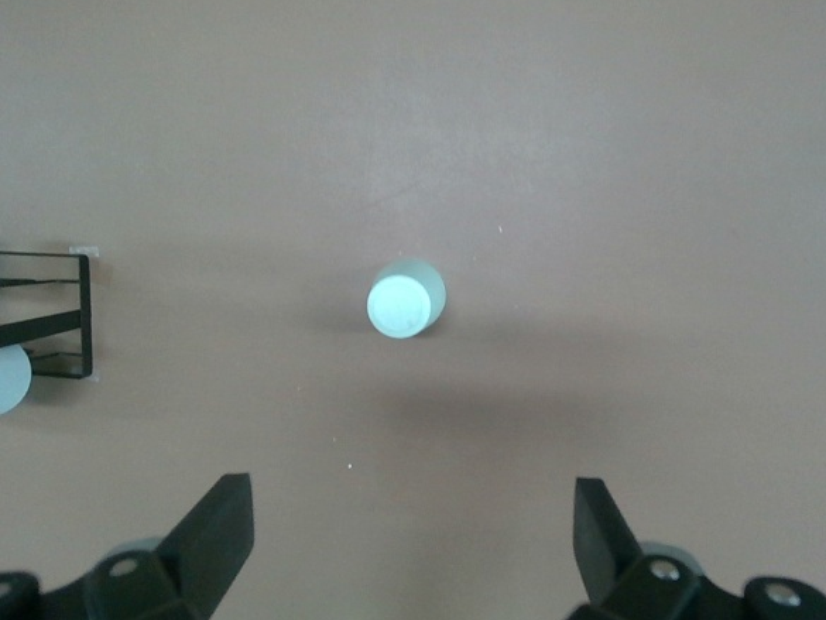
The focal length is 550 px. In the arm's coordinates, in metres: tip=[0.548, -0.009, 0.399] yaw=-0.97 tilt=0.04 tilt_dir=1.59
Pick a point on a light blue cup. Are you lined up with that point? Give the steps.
Light blue cup: at (405, 302)
Where the gripper would land: (454, 312)
Gap right in the image ≈ -0.041 m
Gap up in the image ≈ 0.020 m
Image right, in the arm's axes = (cos(yaw), sin(yaw)) = (cos(-0.97), sin(-0.97)) = (0.565, -0.825)
Image up, in the arm's axes = (-sin(yaw), cos(yaw)) = (0.825, 0.565)
Move = gap right × image right + gap up × image up = -0.041 × (0.565, -0.825) + 0.020 × (0.825, 0.565) = (-0.007, 0.045) m
Target = tip + move = (0.548, -0.009) + (-0.007, 0.045) = (0.541, 0.036) m
Distance to move = √((-0.007)² + 0.045²) = 0.046 m
Lined up (within 0.02 m)? 0.046 ≥ 0.02, so no
